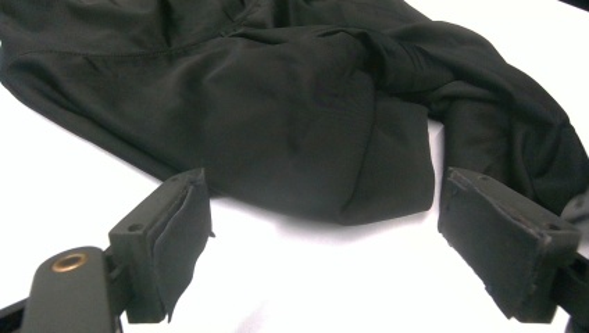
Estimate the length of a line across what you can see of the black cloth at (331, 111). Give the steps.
True size ≈ 32.3 cm
Opposite edges: (38, 111), (563, 111)
Size in the image = 563 - 38 = 525 px
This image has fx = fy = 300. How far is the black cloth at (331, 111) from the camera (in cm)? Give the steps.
Depth = focal length * true size / size in the image = 300 * 32.3 / 525 = 18.5 cm
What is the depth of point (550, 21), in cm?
33.1
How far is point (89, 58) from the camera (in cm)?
19.3
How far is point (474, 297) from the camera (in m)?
0.14
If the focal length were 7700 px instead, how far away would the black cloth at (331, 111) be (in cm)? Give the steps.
Depth = focal length * true size / size in the image = 7700 * 32.3 / 525 = 473.7 cm
